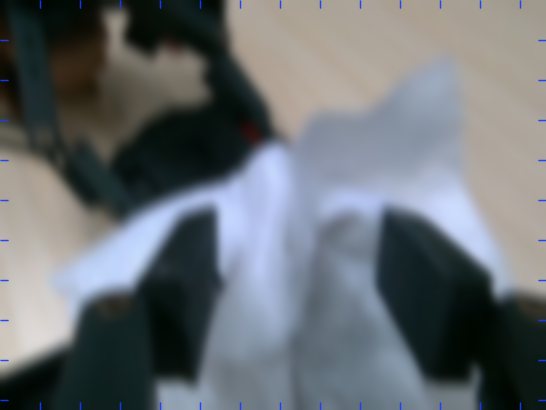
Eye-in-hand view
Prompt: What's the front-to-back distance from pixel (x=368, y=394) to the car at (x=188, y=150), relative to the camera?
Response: ~0.054 m.

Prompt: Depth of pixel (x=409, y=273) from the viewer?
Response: ~0.083 m.

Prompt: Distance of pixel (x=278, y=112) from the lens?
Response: ~0.227 m.

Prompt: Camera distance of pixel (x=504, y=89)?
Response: ~0.250 m.

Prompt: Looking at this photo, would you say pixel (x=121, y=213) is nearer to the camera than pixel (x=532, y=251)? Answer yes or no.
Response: Yes.

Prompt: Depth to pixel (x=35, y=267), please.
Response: ~0.161 m.

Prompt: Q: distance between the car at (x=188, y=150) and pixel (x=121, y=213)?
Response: ~0.038 m.

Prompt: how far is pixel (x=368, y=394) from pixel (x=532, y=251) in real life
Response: ~0.119 m.

